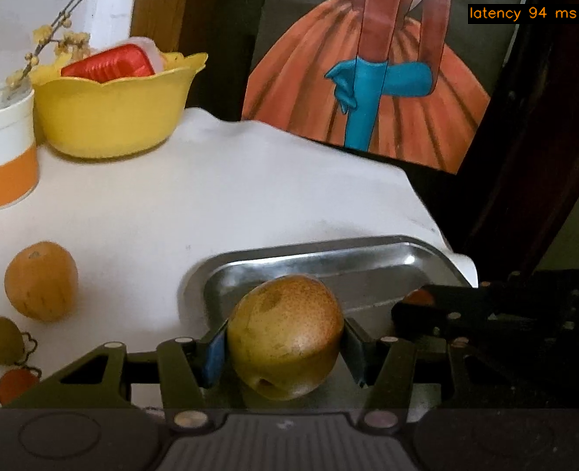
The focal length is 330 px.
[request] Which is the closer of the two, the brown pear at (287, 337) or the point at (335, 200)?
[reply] The brown pear at (287, 337)
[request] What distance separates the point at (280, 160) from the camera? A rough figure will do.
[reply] 378 mm
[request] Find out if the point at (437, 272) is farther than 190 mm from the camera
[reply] Yes
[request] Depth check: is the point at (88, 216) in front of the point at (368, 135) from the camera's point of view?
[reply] Yes
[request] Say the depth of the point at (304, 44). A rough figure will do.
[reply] 587 mm
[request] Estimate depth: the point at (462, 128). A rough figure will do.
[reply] 727 mm
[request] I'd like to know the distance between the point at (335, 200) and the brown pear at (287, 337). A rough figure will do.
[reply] 234 mm
